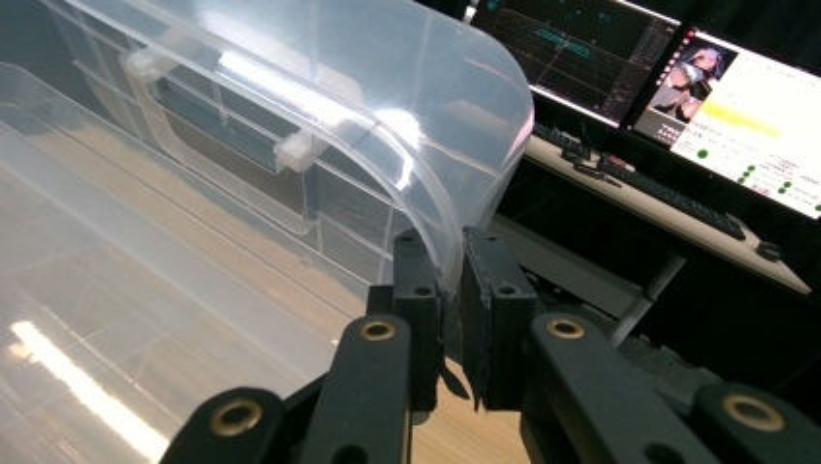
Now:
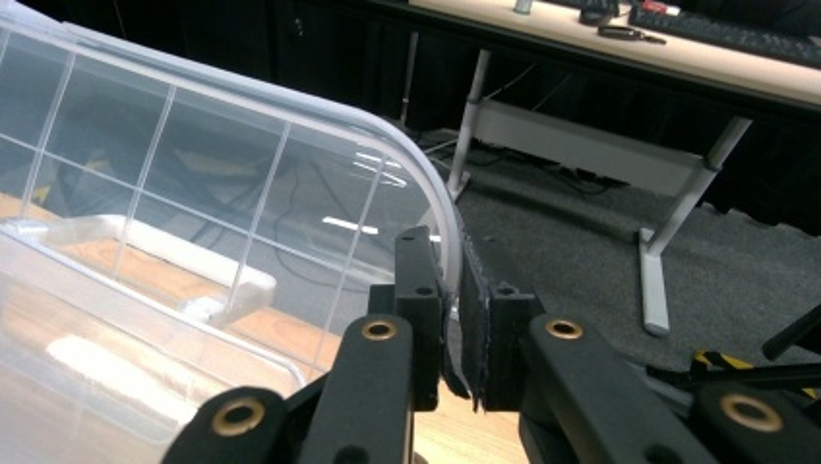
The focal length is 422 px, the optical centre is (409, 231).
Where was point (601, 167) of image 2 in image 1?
[561, 280]
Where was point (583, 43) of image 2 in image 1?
[565, 171]
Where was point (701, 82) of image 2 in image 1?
[643, 218]
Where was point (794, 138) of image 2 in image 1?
[716, 293]
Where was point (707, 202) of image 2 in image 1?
[645, 334]
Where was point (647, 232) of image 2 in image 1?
hidden
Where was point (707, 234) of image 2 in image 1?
[642, 362]
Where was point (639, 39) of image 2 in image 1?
[603, 180]
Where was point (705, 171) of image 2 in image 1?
[644, 300]
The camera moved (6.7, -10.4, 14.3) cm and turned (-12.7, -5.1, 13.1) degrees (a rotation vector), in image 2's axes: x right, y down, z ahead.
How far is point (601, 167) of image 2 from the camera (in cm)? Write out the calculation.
Same point in image 1: (561, 280)
Lens distortion: small
Corrected for the turn = (561, 280) rotated by (12.7, 5.1, -13.1) degrees = (603, 145)
Parallax in y = 145 - 167 = -22 px
Pixels from centre = 145 - 231 = -86 px
Depth = (focal length * move down - pixels from centre * move ahead) / parallax = (422 * (-10.4) - (-86) * 14.3) / (-22) = (-4388.8 - (-1229.8)) / (-22) = -3159 / (-22) = 143.6 cm
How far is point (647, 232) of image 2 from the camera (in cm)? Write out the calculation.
Same point in image 1: hidden, so can't triangulate
Estimated depth: about 157.5 cm
